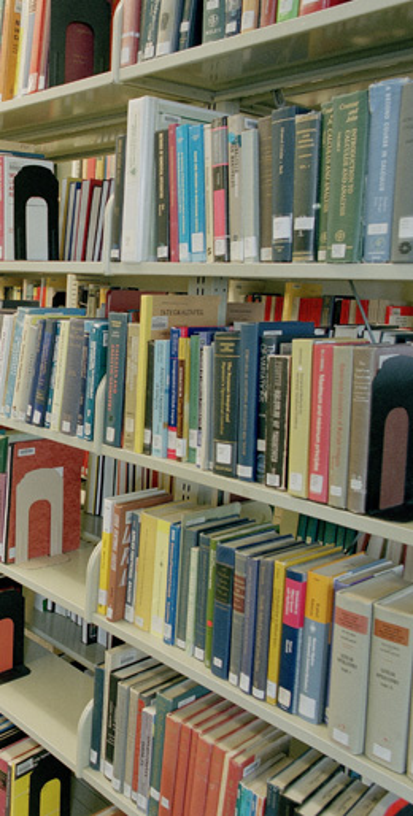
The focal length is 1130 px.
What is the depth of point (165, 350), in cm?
195.4
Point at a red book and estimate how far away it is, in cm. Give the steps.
Position in the image: (320, 423)
Edges: (318, 500), (323, 343)
Span in pixels = √((323 − 318)² + (500 − 343)²) = 157 px
Real span ≈ 23.1 cm
Depth = focal length × real span / span in pixels = 1130 × 23.1 / 157 = 166.3 cm
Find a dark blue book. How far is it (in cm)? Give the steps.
Position in the image: (283, 180)
Edges: (281, 261), (286, 107)
Span in pixels = √((286 − 281)² + (261 − 107)²) = 154 px
Real span ≈ 23.2 cm
Depth = focal length × real span / span in pixels = 1130 × 23.2 / 154 = 170.2 cm
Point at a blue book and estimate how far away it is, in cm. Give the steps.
Position in the image: (382, 167)
Edges: (374, 262), (388, 80)
Span in pixels = √((388 − 374)² + (262 − 80)²) = 183 px
Real span ≈ 25.3 cm
Depth = focal length × real span / span in pixels = 1130 × 25.3 / 183 = 156.2 cm
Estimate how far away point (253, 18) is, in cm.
177.1
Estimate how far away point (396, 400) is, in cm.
156.9
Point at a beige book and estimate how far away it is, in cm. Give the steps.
Position in the image: (353, 658)
Edges: (342, 745), (366, 581)
Span in pixels = √((366 − 342)² + (745 − 581)²) = 166 px
Real span ≈ 23.8 cm
Depth = focal length × real span / span in pixels = 1130 × 23.8 / 166 = 162.0 cm
